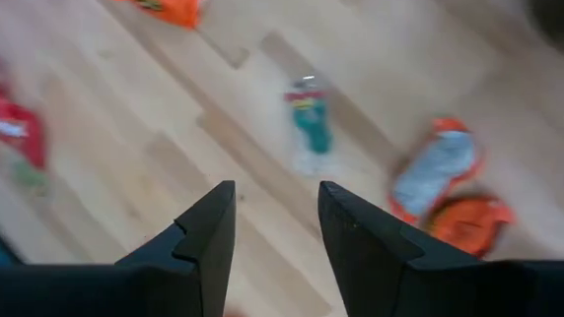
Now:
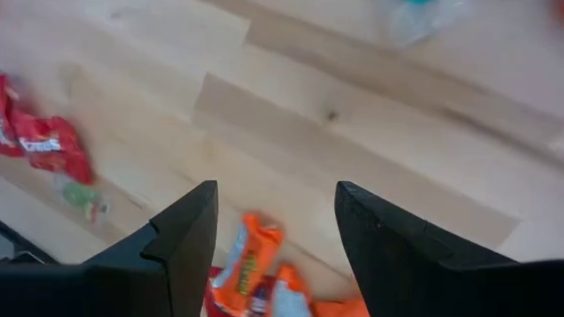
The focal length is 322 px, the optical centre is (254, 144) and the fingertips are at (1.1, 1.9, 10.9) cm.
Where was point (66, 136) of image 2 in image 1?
[32, 127]
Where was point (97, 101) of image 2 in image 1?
[66, 111]
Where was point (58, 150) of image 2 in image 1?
[23, 136]
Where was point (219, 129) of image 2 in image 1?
[160, 175]
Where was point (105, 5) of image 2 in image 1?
[95, 42]
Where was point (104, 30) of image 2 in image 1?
[89, 60]
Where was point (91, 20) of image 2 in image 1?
[80, 48]
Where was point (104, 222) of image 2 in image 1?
[42, 203]
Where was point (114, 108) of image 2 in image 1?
[80, 123]
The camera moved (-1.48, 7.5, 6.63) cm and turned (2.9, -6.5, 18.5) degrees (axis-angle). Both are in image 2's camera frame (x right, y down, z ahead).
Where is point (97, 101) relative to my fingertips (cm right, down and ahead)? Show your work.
In image 1: (66, 111)
Lens distortion: small
With the camera's turn undone = (66, 111) rotated by (-2.9, 6.5, -18.5) degrees = (113, 181)
Shift in y = 181 - 101 = 80 px
Pixels from centre = 181 - 144 = 37 px
Depth = (focal length * move down - pixels from centre * move ahead) / shift = (322 * 7.5 - 37 * 6.63) / 80 = (2415 - 245.31) / 80 = 2169.69 / 80 = 27.1 cm
Right of the camera = (x - centre x) * depth / focal length = (97 - 254) * 27.1 / 322 = -13.2 cm
Down from the camera = (y - centre y) * depth / focal length = (101 - 144) * 27.1 / 322 = -3.6 cm
From the fingertips = (right, down, depth) - fingertips = (-13.2, -3.6, 27.1) - (1.1, 1.9, 10.9) = (-14.3, -5.5, 16.2) cm
Between the fingers? no
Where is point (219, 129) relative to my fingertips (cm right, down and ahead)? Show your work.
In image 1: (160, 175)
Lens distortion: small
With the camera's turn undone = (160, 175) rotated by (-2.9, 6.5, -18.5) degrees = (214, 212)
Shift in y = 212 - 129 = 83 px
Pixels from centre = 212 - 144 = 68 px
Depth = (focal length * move down - pixels from centre * move ahead) / shift = (322 * 7.5 - 68 * 6.63) / 83 = (2415 - 450.84) / 83 = 1964.16 / 83 = 23.7 cm
Right of the camera = (x - centre x) * depth / focal length = (219 - 254) * 23.7 / 322 = -2.6 cm
Down from the camera = (y - centre y) * depth / focal length = (129 - 144) * 23.7 / 322 = -1.1 cm
From the fingertips = (right, down, depth) - fingertips = (-2.6, -1.1, 23.7) - (1.1, 1.9, 10.9) = (-3.7, -3.0, 12.8) cm
Between the fingers? no
